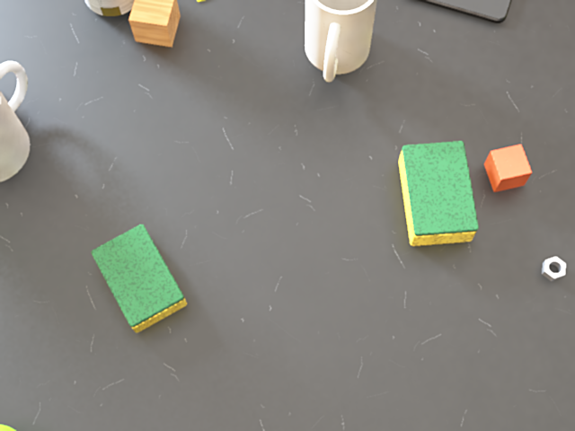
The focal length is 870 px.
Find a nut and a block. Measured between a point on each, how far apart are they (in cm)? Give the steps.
Nut: at (558, 264), depth ~ 83.5 cm
Block: at (154, 21), depth ~ 89.8 cm
Difference in the image plane ~ 47.0 cm
Depth difference = 89.8 - 83.5 = 6.3 cm
Straight-line distance = sqrt(difference in the image plane**2 + depth difference**2) = sqrt(47.0**2 + 6.3**2) = 47.4 cm
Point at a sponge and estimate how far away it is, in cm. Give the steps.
Pixel: (437, 193)
Opposite edges: (431, 143), (445, 242)
Span in the image = sqrt((445 - 431)**2 + (242 - 143)**2) = 100 px
True span ~ 9.8 cm
Depth = focal length * true span / span in the image = 870 * 9.8 / 100 = 85.3 cm
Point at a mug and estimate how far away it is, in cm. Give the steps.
Pixel: (339, 33)
Opposite edges: (305, 40), (370, 40)
Span in the image = 370 - 305 = 65 px
True span ~ 6.6 cm
Depth = focal length * true span / span in the image = 870 * 6.6 / 65 = 88.3 cm
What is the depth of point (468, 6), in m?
0.94
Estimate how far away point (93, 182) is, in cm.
87.7
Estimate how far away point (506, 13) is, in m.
0.94
